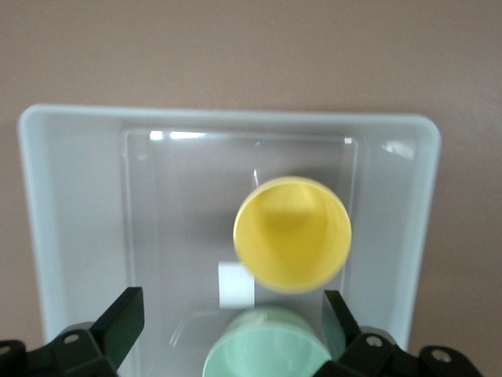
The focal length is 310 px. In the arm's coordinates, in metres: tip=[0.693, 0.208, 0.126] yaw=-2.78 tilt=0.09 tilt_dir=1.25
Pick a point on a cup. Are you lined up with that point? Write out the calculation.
Cup: at (292, 235)
Going straight down, the gripper lands at: (242, 269)
Offset right in the picture ~ 0.039 m
Offset up in the picture ~ 0.004 m
Picture right, in the arm's axes = (cos(yaw), sin(yaw)) = (cos(-2.78), sin(-2.78)) = (-0.935, -0.354)
Picture up, in the arm's axes = (-sin(yaw), cos(yaw)) = (0.354, -0.935)
Move = offset right * picture right + offset up * picture up = 0.039 * (-0.935, -0.354) + 0.004 * (0.354, -0.935) = (-0.035, -0.018) m
New position = tip + move = (0.693, 0.208) + (-0.035, -0.018) = (0.658, 0.190) m
Distance to move = sqrt((-0.035)**2 + (-0.018)**2) = 0.039 m
Lined up (within 0.02 m)? 0.039 >= 0.02, so no
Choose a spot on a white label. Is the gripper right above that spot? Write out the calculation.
White label: at (235, 284)
Going straight down, the gripper lands at: (242, 269)
Offset right in the picture ~ -0.016 m
Offset up in the picture ~ -0.054 m
Picture right, in the arm's axes = (cos(yaw), sin(yaw)) = (cos(-2.78), sin(-2.78)) = (-0.935, -0.354)
Picture up, in the arm's axes = (-sin(yaw), cos(yaw)) = (0.354, -0.935)
Move = offset right * picture right + offset up * picture up = -0.016 * (-0.935, -0.354) + (-0.054) * (0.354, -0.935) = (-0.004, 0.056) m
New position = tip + move = (0.693, 0.208) + (-0.004, 0.056) = (0.689, 0.264) m
Distance to move = sqrt((-0.004)**2 + 0.056**2) = 0.056 m
Lined up (within 0.02 m)? 0.056 >= 0.02, so no
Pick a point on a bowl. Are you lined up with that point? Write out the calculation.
Bowl: at (267, 350)
Going straight down, the gripper lands at: (242, 269)
Offset right in the picture ~ 0.014 m
Offset up in the picture ~ -0.129 m
Picture right, in the arm's axes = (cos(yaw), sin(yaw)) = (cos(-2.78), sin(-2.78)) = (-0.935, -0.354)
Picture up, in the arm's axes = (-sin(yaw), cos(yaw)) = (0.354, -0.935)
Move = offset right * picture right + offset up * picture up = 0.014 * (-0.935, -0.354) + (-0.129) * (0.354, -0.935) = (-0.059, 0.116) m
New position = tip + move = (0.693, 0.208) + (-0.059, 0.116) = (0.634, 0.324) m
Distance to move = sqrt((-0.059)**2 + 0.116**2) = 0.130 m
Lined up (within 0.02 m)? 0.130 >= 0.02, so no
